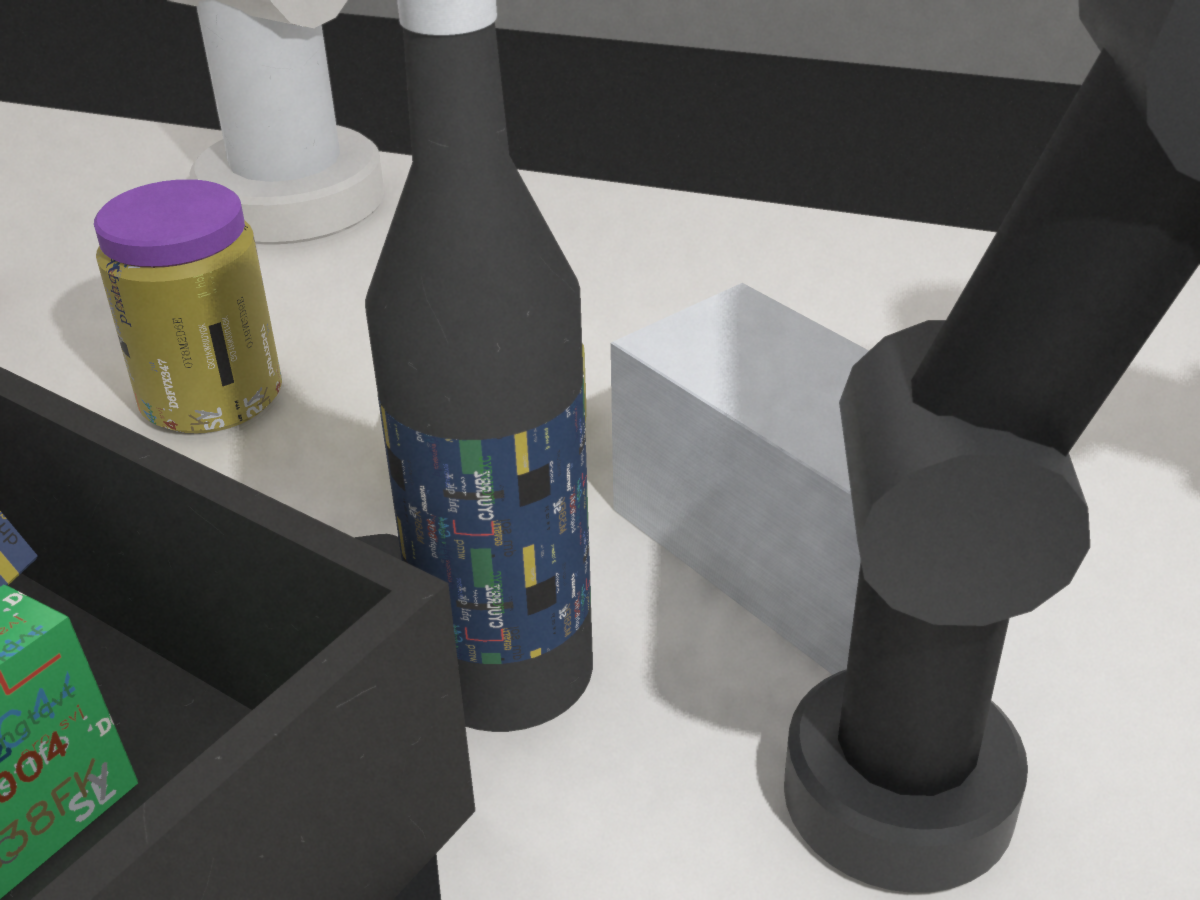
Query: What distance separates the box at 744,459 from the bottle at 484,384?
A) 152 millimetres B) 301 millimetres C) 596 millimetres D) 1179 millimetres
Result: A
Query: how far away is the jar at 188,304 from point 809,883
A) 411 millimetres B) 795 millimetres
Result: A
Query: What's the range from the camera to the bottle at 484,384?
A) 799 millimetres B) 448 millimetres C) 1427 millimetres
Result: B
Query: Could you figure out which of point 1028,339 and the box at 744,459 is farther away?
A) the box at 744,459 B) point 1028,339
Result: A
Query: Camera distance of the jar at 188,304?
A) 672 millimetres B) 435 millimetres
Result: A
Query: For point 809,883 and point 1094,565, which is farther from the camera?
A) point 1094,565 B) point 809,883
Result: A
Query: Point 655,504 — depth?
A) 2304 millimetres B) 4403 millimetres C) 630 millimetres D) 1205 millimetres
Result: C
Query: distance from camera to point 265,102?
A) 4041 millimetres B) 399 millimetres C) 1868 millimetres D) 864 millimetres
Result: D
